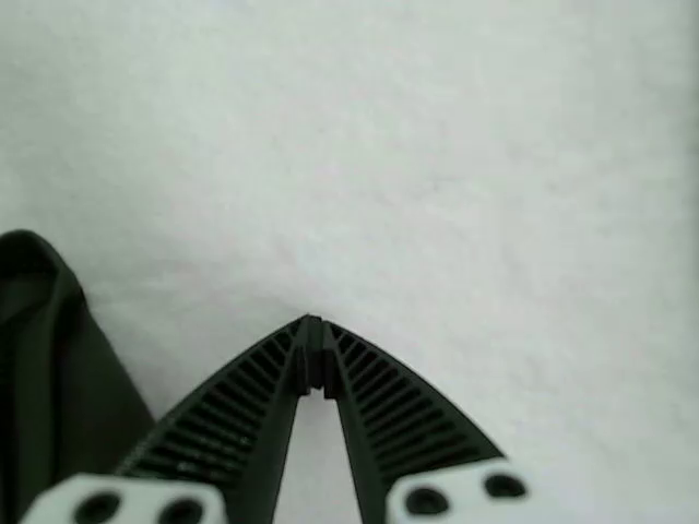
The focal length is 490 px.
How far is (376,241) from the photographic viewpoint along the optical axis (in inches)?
5.53

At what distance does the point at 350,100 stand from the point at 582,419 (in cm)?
11.1

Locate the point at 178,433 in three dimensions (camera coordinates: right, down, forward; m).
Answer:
(-0.029, 0.029, 0.084)

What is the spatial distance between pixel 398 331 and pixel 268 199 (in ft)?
0.176

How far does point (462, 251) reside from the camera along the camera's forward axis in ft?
0.454

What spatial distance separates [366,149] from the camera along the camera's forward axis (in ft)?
0.451

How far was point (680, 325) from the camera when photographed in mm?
135

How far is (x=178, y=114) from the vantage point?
5.56 inches

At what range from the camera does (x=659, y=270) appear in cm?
13.3

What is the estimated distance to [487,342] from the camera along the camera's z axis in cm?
14.1

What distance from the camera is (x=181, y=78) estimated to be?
0.458 feet

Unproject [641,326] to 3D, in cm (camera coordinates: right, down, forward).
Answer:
(8.0, 1.8, 13.6)

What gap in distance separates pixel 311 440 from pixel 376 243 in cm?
6.3

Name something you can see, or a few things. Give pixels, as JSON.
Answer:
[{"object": "dark shirt", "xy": [45, 371]}]

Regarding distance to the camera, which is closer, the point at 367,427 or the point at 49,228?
the point at 367,427

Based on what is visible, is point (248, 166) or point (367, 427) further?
point (248, 166)

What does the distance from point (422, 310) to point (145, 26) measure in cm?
11.2
